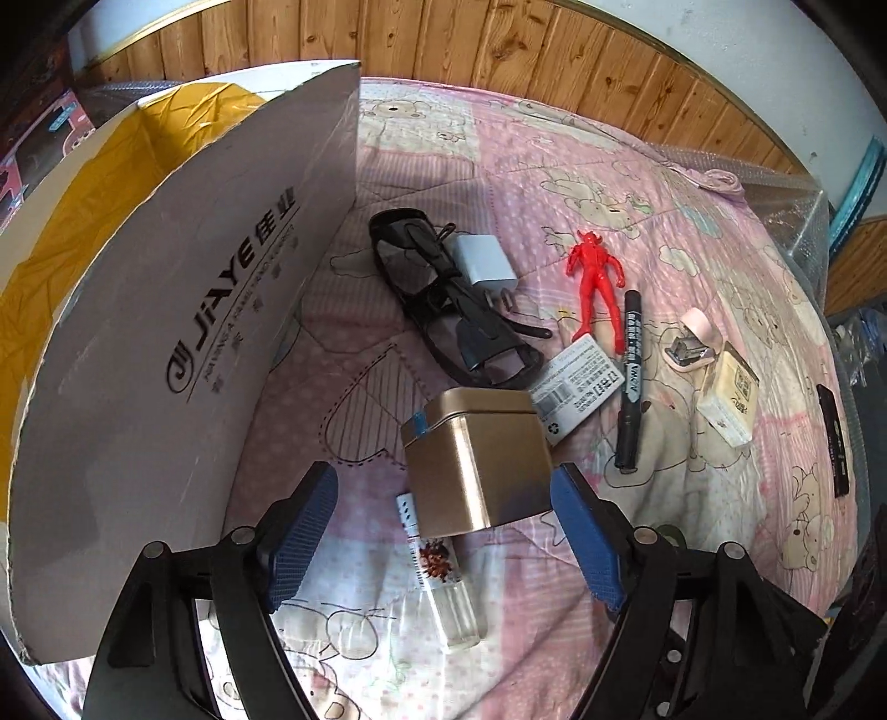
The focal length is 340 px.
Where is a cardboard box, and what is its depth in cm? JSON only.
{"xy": [223, 193], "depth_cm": 8.6}
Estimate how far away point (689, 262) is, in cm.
29.2
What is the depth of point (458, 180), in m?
0.277
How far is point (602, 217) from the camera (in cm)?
28.8
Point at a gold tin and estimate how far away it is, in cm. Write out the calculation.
Pixel: (478, 461)
Endpoints: (462, 387), (491, 527)
Apparent size = √((491 - 462)² + (527 - 387)²) = 143 px
Physical size ≈ 5.3 cm
Distance from the camera = focal length · physical size / apparent size = 340 · 5.3 / 143 = 12.6 cm
